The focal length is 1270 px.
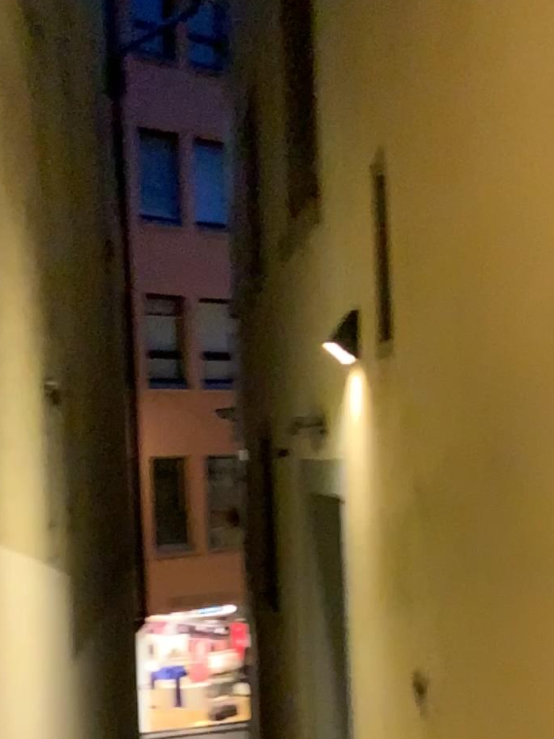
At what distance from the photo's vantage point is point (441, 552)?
3.12 m

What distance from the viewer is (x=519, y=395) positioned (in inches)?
89.7

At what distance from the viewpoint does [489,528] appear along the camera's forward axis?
9.13 ft

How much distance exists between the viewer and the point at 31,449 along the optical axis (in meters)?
4.99

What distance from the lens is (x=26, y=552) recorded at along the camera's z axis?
464 centimetres

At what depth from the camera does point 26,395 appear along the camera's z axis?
4.92m

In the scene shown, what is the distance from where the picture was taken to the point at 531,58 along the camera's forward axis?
219cm

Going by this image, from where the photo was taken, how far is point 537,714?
2254 millimetres

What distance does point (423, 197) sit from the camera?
301 centimetres
